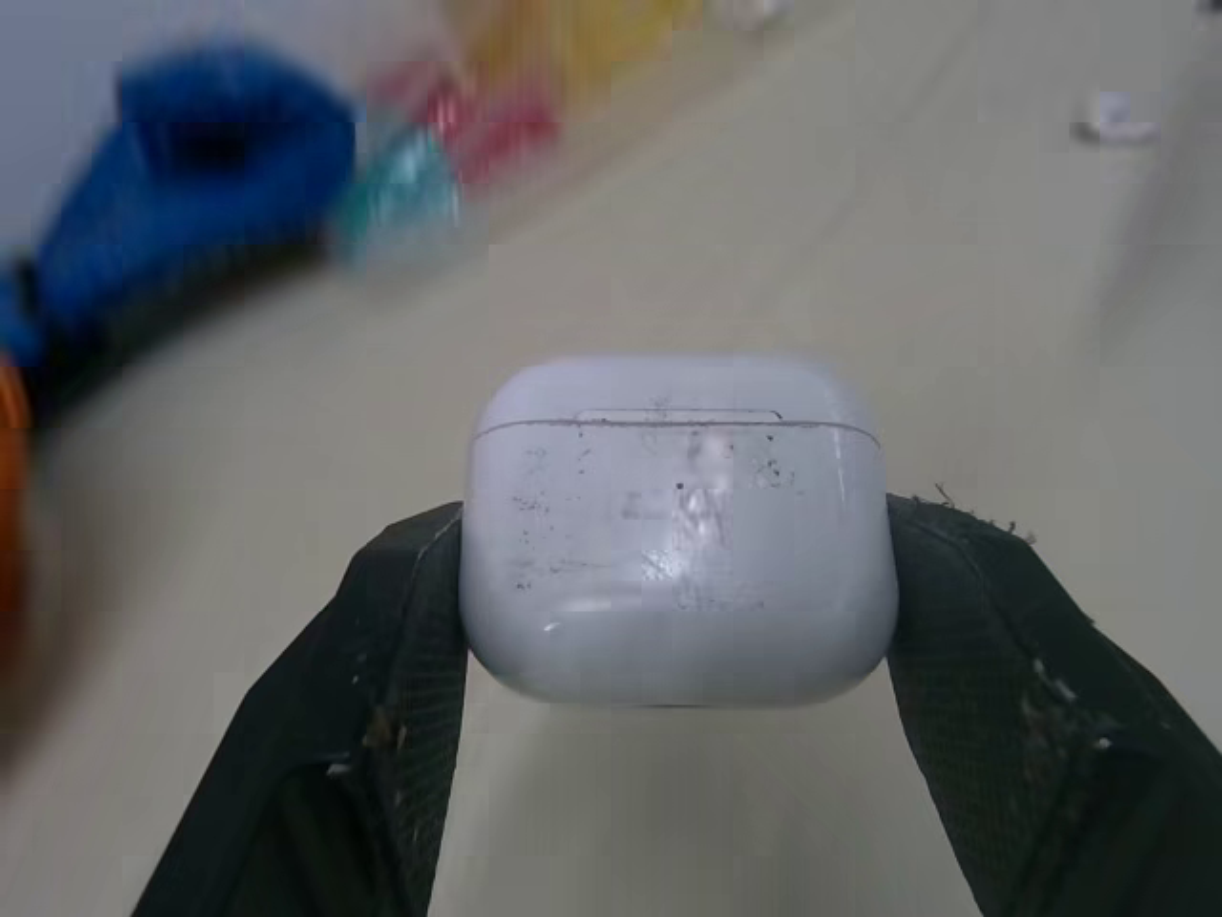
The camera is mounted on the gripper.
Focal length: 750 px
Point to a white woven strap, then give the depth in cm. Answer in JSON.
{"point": null, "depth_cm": null}
Find the true width of the white earbud case at (682, 533). Answer in cm. Answer in JSON.
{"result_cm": 4.9}
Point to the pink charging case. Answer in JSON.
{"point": null}
